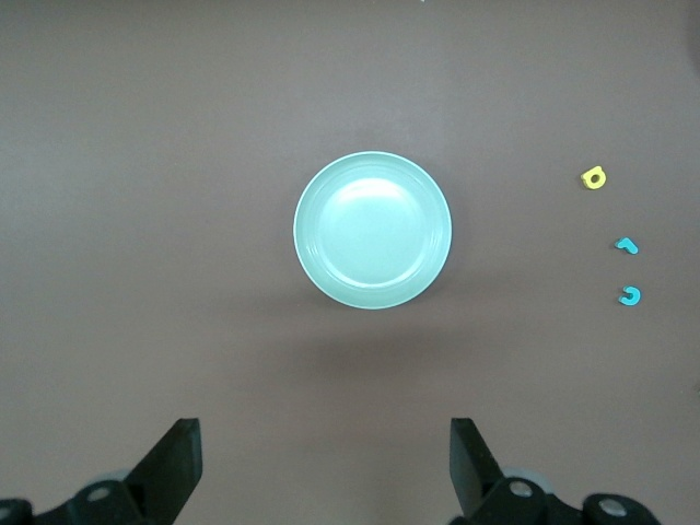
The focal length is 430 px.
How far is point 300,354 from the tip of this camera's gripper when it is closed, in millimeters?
431

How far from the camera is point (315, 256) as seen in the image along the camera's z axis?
0.550 meters

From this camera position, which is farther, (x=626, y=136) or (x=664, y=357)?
(x=664, y=357)

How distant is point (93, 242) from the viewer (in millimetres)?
579

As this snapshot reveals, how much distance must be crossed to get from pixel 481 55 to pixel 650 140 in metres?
0.235

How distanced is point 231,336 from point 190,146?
261mm

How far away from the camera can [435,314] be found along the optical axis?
56.9cm

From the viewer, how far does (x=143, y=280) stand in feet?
1.912

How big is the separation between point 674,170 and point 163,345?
0.712 m

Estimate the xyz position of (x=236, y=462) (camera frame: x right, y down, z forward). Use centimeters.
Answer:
(-17.1, 28.5, 61.7)

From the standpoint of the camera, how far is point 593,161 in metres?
0.530

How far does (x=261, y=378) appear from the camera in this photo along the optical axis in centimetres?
59.5

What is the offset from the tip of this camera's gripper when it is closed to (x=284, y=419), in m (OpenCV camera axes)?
(-0.087, 0.155, 0.438)

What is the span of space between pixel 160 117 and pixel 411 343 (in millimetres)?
447

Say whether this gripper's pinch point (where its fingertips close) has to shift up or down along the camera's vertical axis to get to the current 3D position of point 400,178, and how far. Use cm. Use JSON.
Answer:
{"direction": "up", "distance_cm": 17.4}

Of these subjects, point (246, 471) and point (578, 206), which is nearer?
point (578, 206)

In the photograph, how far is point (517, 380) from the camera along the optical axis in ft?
1.891

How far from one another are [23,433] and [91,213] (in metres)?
0.352

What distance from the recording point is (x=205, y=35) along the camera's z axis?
0.532 meters

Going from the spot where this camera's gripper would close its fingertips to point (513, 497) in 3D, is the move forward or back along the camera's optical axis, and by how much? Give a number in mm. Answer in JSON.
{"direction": "back", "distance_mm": 63}

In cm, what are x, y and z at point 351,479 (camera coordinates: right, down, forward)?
(-0.3, 30.8, 61.1)

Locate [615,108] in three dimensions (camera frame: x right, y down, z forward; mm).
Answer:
(324, -196, 519)

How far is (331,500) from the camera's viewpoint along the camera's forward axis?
2.027ft

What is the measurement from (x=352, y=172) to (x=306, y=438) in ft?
1.236

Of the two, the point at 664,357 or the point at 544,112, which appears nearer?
the point at 544,112
